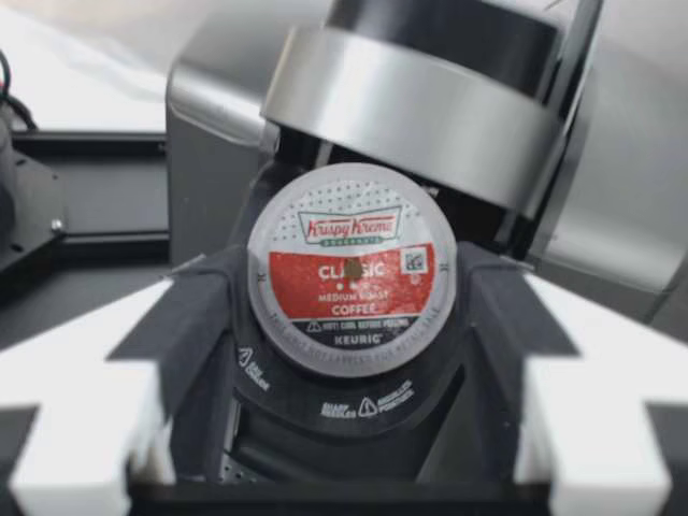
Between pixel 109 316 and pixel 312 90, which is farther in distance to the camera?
pixel 312 90

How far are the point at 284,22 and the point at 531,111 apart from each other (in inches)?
6.29

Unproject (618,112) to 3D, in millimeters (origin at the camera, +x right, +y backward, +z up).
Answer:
(128, -315, 72)

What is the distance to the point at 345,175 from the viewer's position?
0.13m

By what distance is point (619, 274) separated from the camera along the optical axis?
0.942ft

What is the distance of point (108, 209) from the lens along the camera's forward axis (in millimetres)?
657

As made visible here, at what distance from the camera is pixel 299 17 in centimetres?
32.9

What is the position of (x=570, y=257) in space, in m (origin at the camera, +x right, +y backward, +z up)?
(0.096, -0.288, 0.004)

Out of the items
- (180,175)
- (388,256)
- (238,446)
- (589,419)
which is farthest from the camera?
(238,446)

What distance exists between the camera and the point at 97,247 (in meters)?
0.61

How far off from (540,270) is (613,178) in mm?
51

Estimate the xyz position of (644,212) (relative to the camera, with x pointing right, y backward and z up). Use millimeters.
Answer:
(129, -290, 24)

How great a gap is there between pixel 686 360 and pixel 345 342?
0.209 feet

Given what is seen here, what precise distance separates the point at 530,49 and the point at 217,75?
146mm

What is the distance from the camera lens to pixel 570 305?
87 millimetres

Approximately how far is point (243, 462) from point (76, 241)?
268 mm

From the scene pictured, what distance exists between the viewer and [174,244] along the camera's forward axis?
36.4cm

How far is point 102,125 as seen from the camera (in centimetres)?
77.5

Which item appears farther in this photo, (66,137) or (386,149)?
(66,137)

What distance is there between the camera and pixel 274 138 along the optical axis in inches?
11.55

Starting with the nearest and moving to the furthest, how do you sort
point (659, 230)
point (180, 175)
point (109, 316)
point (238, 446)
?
point (109, 316) → point (659, 230) → point (180, 175) → point (238, 446)

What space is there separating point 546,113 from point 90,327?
0.17 m

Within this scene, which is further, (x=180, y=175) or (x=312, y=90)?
(x=180, y=175)
